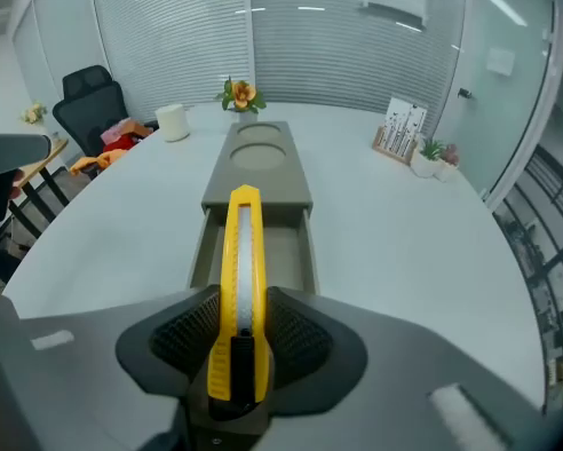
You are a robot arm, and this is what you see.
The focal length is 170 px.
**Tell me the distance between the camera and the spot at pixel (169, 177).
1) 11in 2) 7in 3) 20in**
1

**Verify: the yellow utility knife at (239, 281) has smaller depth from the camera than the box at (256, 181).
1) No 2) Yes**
2

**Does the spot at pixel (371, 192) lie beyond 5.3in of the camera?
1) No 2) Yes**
2

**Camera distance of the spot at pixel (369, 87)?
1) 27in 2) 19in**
1

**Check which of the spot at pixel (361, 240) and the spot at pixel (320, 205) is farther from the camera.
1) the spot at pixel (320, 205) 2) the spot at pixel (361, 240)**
1

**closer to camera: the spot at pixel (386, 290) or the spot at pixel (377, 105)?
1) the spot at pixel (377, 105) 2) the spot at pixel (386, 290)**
2

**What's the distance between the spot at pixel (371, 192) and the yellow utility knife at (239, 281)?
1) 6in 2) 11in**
2

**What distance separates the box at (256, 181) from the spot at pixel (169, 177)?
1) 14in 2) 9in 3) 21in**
2

